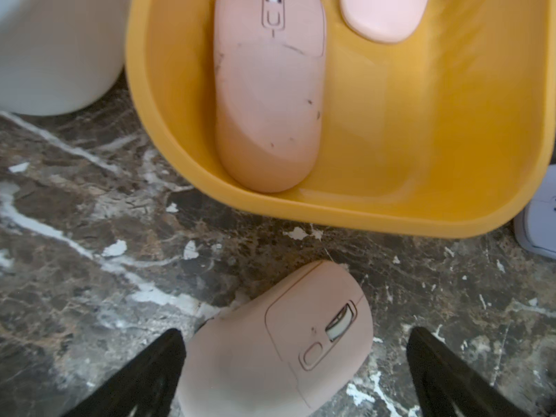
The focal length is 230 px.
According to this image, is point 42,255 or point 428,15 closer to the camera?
point 42,255

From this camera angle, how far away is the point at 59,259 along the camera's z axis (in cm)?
13.4

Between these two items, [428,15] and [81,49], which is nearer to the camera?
[81,49]

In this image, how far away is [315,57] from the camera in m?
0.113

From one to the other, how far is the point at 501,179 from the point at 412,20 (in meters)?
0.110

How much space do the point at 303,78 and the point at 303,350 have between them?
114 mm

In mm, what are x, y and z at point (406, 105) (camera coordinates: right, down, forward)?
(89, -66, 154)

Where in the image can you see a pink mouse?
(274, 353)

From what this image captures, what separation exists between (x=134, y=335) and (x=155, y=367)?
0.068 m

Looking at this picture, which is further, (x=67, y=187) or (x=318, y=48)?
(x=67, y=187)

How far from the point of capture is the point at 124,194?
5.43 inches

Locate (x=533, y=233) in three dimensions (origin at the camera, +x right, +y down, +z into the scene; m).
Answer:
(0.166, 0.015, 0.138)

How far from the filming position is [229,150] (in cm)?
11.9

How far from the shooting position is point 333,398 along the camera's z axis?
0.461ft

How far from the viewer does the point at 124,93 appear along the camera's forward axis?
141 mm

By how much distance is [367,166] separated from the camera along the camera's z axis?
0.148m

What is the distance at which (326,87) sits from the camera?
0.150m

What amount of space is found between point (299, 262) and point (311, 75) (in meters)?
0.096
